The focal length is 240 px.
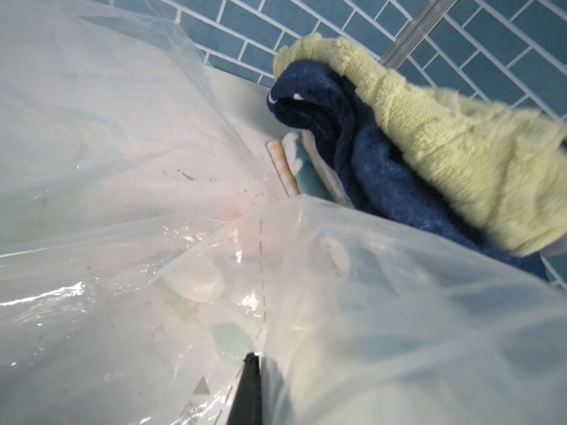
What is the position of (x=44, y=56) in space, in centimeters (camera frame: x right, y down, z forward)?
(-25.1, -15.4, 23.4)

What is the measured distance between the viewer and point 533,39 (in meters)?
0.463

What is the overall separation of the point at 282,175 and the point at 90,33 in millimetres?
296

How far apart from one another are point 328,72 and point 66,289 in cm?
30.0

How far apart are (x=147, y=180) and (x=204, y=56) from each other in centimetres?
30.6

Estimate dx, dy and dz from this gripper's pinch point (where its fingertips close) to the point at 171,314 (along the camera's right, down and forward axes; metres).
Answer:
(-0.083, 0.023, 0.091)

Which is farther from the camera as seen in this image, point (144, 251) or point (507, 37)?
point (507, 37)

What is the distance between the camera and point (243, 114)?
1.304 feet

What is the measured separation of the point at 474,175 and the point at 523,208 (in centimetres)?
4.0

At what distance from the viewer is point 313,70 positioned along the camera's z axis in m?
0.265

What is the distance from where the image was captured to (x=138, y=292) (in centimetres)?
17.6

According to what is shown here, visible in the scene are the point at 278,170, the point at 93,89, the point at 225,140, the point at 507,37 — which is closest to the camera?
the point at 93,89

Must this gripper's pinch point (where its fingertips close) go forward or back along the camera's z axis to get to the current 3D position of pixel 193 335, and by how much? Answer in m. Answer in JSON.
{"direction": "forward", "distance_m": 0.092}

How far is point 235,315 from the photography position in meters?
0.211

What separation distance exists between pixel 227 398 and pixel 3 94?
31.2 cm

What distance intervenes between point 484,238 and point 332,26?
0.459m

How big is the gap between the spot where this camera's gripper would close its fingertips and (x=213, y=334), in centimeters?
12.1

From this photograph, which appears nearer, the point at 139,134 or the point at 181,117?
the point at 139,134

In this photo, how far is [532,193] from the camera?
0.651 ft

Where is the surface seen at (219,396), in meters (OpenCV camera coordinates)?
(-0.050, 0.133, 0.172)

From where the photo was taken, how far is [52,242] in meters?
0.160

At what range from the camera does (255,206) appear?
298 mm

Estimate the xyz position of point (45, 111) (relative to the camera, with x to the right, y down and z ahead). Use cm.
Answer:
(-22.3, -8.9, 20.6)

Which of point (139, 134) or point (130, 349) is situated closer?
point (130, 349)

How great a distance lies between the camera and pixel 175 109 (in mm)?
304

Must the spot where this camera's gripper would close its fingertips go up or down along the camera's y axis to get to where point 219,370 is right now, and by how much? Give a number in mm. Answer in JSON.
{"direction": "down", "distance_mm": 64}

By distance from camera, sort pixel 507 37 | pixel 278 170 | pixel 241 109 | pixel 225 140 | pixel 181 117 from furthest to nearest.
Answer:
pixel 507 37, pixel 241 109, pixel 278 170, pixel 225 140, pixel 181 117
